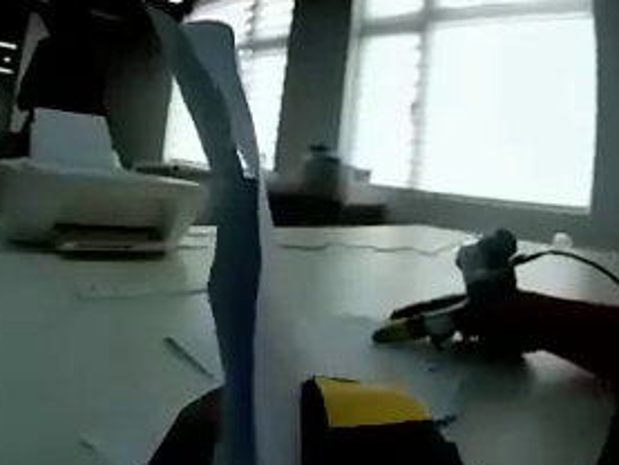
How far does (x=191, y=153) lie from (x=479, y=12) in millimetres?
2969

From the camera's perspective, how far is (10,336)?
389mm

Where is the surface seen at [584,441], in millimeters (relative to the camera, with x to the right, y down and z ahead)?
(222, 180, 312)

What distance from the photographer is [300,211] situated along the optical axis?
2863mm

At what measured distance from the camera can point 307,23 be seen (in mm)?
3423

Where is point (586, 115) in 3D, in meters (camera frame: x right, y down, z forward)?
(1.521, -0.579, 2.196)

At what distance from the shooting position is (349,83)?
3.195m

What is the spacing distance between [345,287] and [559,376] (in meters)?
0.448

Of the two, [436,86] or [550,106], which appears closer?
[550,106]

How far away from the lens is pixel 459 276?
1.061m

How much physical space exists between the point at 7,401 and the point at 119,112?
5.878m

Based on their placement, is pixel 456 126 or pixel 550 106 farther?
pixel 456 126

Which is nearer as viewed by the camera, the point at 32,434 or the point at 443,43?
the point at 32,434

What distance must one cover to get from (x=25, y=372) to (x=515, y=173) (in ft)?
8.619

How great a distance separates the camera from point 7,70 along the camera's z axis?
5100 millimetres

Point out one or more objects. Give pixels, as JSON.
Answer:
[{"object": "upright paper sheet", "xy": [235, 358]}]

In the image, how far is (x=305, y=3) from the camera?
3434 mm

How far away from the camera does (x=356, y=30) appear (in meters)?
3.168
